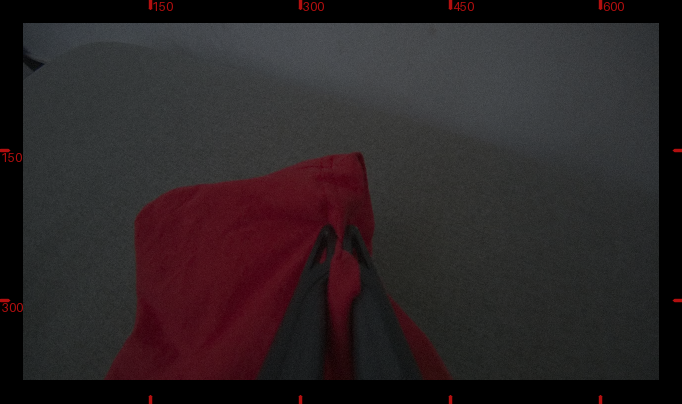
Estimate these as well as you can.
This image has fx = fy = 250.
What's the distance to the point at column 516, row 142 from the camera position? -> about 13.3 inches
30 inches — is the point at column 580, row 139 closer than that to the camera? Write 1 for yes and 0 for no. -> 1
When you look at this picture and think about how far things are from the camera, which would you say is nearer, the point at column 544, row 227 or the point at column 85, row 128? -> the point at column 544, row 227
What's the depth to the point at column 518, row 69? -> about 10.4 inches
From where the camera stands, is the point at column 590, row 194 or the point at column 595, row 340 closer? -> the point at column 595, row 340
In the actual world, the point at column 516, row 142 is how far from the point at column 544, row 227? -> about 7.4 inches
